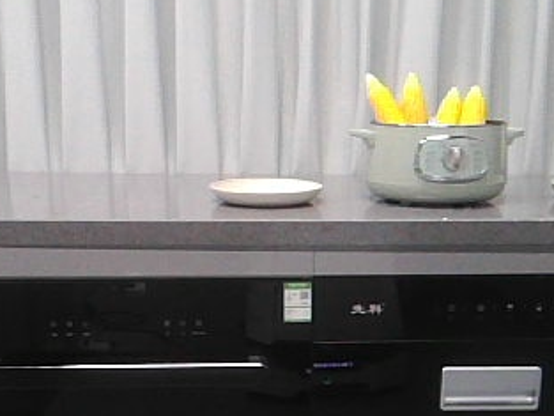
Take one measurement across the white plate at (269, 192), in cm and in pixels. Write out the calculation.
Physical size: about 18.2 cm
Edge pixels: (211, 192), (321, 192)
Size in pixels = 321 - 211 = 110 px
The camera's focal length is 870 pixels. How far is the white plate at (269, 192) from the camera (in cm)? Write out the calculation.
Distance = focal length * physical size / size in pixels = 870 * 18.2 / 110 = 143.9 cm
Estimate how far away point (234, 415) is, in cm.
139.1
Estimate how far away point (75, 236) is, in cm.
130.8
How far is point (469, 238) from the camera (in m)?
1.34
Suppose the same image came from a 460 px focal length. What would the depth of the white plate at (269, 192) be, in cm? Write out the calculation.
Distance = focal length * physical size / size in pixels = 460 * 18.2 / 110 = 76.1 cm
